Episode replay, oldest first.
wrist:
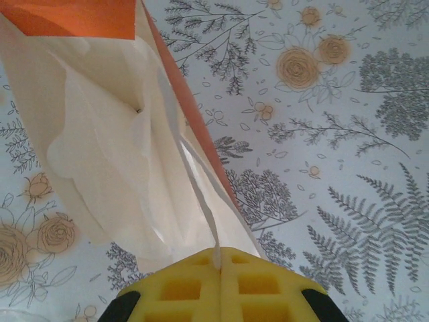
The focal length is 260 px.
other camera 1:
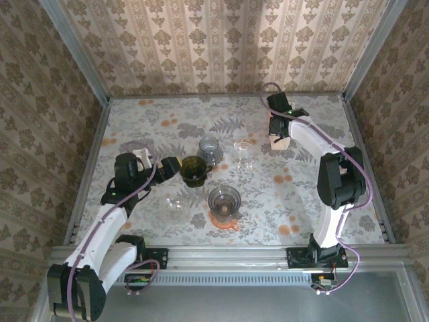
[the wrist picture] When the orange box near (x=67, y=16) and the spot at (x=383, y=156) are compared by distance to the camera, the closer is the orange box near (x=67, y=16).
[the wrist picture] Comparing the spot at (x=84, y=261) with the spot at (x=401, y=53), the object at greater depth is the spot at (x=401, y=53).
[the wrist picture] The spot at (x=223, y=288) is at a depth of 64 mm.
